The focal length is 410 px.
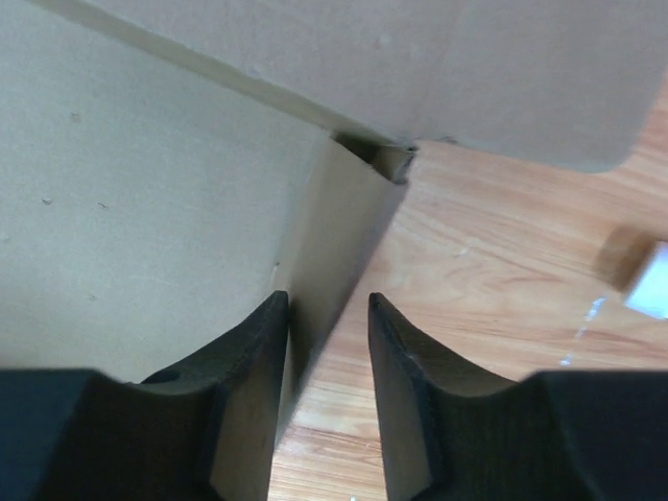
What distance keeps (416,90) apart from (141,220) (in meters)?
0.124

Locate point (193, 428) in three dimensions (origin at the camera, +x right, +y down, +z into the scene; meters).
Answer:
(-0.018, 0.024, 0.053)

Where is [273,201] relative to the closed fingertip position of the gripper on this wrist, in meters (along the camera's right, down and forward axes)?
(-0.018, -0.039, 0.021)

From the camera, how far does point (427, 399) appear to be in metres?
0.059

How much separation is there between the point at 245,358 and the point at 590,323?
0.185 meters

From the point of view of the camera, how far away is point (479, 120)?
159mm

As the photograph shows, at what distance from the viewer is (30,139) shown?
0.158 metres

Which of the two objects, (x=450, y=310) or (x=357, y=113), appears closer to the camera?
(x=357, y=113)

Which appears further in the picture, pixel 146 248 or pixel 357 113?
pixel 146 248

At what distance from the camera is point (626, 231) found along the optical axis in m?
0.181

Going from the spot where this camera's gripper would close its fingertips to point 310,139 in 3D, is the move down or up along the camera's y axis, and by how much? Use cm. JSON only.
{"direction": "up", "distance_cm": 6.3}

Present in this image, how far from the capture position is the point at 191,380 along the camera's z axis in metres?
0.073

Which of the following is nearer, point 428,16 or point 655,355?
point 428,16

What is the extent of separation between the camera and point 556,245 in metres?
0.183

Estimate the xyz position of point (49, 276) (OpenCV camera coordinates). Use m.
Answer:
(-0.127, 0.013, 0.181)

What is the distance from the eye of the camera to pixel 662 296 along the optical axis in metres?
0.165

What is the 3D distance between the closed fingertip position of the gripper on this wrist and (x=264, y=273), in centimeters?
4.3

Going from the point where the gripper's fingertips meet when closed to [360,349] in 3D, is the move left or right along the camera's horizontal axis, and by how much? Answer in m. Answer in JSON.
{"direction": "right", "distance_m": 0.021}

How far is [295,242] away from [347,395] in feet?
0.299

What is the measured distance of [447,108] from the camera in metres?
0.156

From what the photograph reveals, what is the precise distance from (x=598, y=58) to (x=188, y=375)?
0.584 ft

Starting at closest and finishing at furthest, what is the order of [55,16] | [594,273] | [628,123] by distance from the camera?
[55,16] → [628,123] → [594,273]

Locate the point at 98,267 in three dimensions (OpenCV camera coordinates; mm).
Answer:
(-104, 9, 180)

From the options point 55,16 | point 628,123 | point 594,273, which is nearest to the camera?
point 55,16

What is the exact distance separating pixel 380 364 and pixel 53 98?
6.06 inches

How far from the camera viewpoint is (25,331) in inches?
7.54

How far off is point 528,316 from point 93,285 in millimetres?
206
